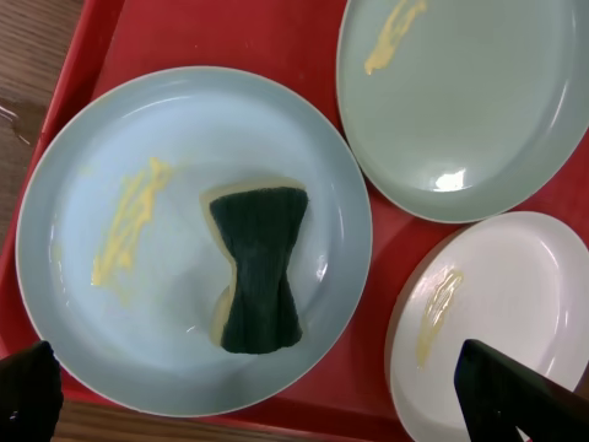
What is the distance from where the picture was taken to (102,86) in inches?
7.49

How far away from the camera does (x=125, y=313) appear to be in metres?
0.210

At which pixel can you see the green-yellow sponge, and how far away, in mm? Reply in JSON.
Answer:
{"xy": [258, 285], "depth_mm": 202}

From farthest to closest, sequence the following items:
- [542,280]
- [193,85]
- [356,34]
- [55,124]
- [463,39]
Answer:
1. [542,280]
2. [463,39]
3. [356,34]
4. [193,85]
5. [55,124]

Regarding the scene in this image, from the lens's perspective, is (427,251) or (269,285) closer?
(269,285)

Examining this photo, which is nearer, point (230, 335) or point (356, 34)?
point (230, 335)

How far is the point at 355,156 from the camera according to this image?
224mm

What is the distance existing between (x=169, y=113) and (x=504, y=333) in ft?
0.950

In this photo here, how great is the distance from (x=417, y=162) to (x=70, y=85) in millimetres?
202

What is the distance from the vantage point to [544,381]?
0.249 feet

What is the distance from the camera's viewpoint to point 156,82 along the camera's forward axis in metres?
0.185

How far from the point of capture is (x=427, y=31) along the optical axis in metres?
0.249

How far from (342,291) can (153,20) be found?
182 mm

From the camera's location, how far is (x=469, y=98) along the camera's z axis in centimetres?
26.7

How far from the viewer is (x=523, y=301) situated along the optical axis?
318 mm

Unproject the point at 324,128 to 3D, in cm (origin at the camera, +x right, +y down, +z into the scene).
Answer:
(1.5, -5.0, 21.6)

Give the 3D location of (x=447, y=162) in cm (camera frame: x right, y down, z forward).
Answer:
(9.9, -3.8, 26.9)

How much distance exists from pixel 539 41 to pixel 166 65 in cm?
23.5

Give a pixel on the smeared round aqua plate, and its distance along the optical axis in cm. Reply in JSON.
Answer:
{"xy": [111, 321], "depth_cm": 20.7}
